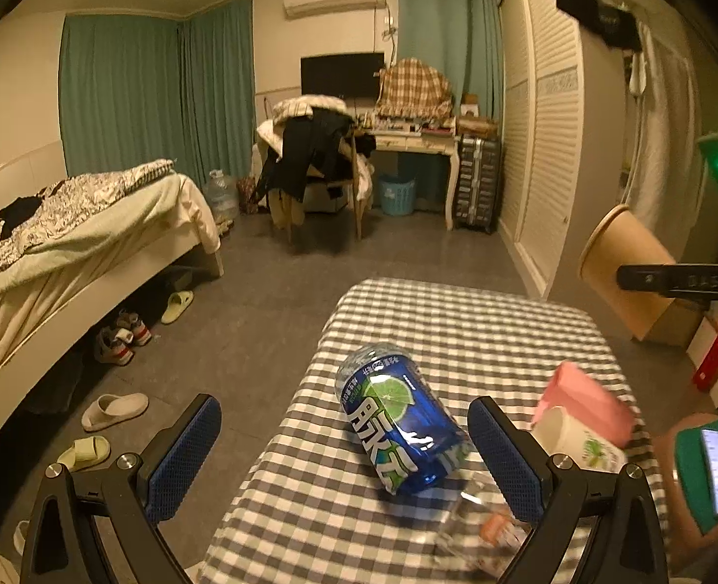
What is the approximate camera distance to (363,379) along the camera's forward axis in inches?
8.15

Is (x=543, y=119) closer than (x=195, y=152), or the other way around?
(x=543, y=119)

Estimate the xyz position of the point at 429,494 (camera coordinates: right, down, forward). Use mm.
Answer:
(54, 147, 181)

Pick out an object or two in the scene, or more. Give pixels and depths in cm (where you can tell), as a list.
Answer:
- bench [453, 315]: 37.8 cm
- pink sleeve [585, 420]
- blue bottle [402, 423]: 17.4 cm
- bed [76, 231]

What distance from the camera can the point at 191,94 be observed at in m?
2.41

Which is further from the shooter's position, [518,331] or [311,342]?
[311,342]

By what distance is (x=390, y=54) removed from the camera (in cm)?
190.0

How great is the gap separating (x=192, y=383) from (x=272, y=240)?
1.26 meters

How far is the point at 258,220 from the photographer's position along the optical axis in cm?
234.0

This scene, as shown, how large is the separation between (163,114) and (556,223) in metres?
3.44

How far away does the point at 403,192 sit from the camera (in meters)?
2.28

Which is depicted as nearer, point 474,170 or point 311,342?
point 311,342

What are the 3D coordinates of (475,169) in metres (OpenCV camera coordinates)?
(0.821, -0.861, 1.878)

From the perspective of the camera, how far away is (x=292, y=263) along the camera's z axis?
1.66m

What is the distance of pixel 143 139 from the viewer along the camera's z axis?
2093mm

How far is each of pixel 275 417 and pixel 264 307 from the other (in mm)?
594

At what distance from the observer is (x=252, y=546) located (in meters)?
0.14

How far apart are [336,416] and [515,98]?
7.466 ft
